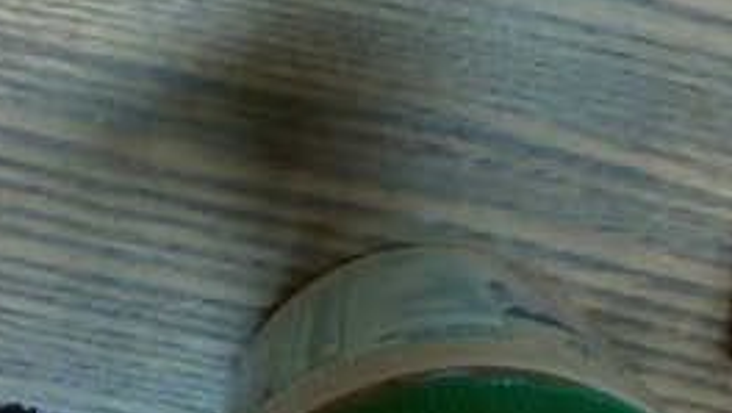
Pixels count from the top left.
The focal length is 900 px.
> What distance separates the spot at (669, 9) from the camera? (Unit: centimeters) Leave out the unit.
14.5
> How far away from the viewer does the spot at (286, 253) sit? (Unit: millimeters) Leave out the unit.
152
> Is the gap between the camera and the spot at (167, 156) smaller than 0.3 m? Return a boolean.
True
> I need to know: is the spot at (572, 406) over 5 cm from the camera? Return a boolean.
True
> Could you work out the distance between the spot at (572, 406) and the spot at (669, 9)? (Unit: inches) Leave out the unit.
3.4
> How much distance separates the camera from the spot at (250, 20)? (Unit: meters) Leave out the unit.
0.145
